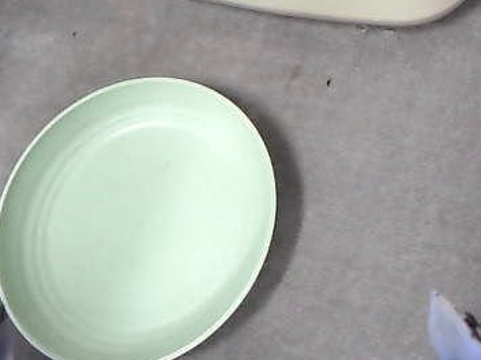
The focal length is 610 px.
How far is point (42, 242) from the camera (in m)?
0.43
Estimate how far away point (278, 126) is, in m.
0.41
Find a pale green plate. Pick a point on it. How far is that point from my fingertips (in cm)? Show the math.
Where the fingertips would meet: pixel (227, 321), depth ~ 13.4 cm
Pale green plate: pixel (132, 231), depth ~ 41.1 cm
Ahead = object depth - fingertip depth = 41.1 - 13.4 = 27.7 cm
Right of the fingertips ~ -6.3 cm
Down from the fingertips ~ -0.7 cm
Straight-line distance = sqrt(ahead**2 + right**2 + down**2) = sqrt(27.7**2 + (-6.3)**2 + (-0.7)**2) = 28.4 cm
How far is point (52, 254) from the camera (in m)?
0.43
